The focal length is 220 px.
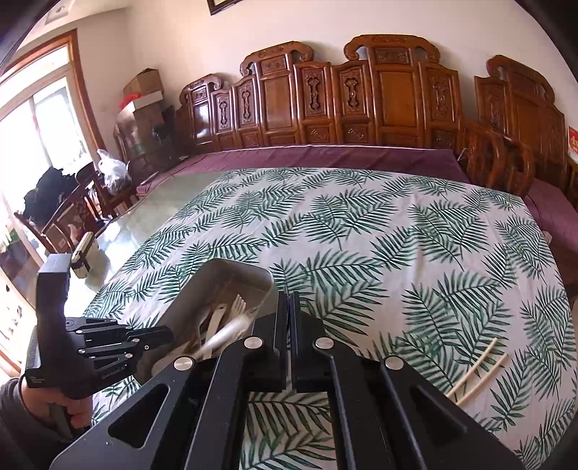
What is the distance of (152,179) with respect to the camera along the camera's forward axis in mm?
1395

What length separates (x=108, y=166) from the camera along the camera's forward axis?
139.2 cm

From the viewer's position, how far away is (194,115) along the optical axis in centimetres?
151.1

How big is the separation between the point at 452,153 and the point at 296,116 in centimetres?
90.2

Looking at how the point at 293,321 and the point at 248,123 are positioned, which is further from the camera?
the point at 248,123

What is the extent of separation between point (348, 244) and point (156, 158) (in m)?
1.835

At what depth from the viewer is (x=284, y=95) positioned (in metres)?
1.138

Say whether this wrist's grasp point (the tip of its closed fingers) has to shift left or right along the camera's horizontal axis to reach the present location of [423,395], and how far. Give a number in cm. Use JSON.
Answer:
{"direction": "right", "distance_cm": 4.2}

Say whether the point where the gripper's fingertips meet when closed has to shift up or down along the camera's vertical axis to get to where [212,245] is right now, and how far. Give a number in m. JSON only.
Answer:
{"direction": "up", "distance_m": 0.034}

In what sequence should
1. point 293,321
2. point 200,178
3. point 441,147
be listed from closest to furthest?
point 293,321 → point 200,178 → point 441,147

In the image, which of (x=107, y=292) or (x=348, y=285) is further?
(x=107, y=292)

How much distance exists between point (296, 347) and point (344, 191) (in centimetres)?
45.9

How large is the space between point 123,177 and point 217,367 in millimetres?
2020

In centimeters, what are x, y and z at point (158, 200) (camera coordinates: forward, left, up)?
(73.3, 49.0, 16.6)

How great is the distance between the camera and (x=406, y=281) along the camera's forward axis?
279 millimetres

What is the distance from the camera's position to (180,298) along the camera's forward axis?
0.896ft

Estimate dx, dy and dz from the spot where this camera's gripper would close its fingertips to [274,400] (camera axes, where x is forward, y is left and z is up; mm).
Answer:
(70, 15, -133)

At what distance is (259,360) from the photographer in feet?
0.244

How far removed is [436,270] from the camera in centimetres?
27.8

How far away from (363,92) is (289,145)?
54.4cm

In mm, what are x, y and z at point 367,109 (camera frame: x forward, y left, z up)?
(963, -419, 711)

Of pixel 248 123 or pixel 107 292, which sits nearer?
pixel 107 292

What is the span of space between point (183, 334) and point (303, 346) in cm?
26.3

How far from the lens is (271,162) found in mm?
1059

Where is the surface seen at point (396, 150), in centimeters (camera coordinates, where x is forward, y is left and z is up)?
(91.8, -52.5, 45.4)

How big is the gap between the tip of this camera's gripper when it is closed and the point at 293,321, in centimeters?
3.1

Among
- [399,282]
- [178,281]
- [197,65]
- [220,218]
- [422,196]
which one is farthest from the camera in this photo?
[197,65]
